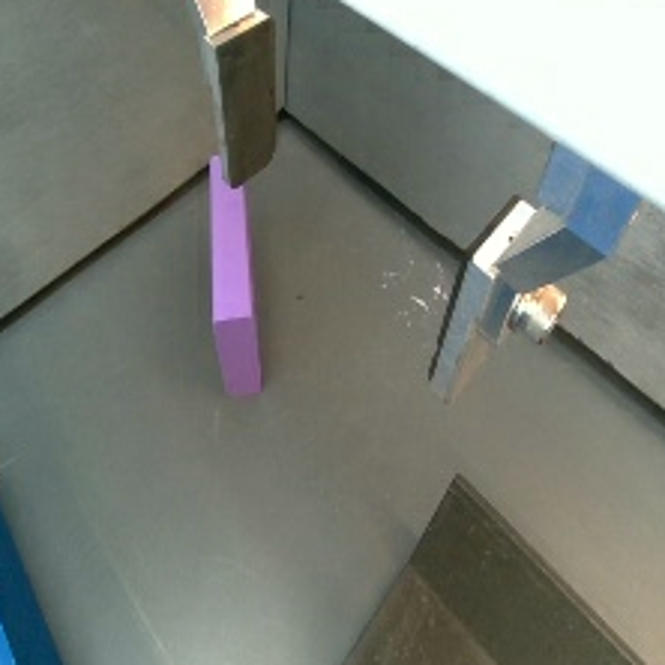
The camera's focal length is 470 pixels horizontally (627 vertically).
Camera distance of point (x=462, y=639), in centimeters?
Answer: 20.6 centimeters
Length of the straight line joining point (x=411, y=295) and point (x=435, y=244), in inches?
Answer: 1.6 inches
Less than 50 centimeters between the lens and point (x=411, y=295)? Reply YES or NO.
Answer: YES
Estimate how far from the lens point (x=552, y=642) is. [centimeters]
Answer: 19.1 centimeters
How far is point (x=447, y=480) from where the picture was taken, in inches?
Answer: 9.8 inches
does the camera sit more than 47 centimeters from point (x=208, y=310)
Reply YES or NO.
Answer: NO
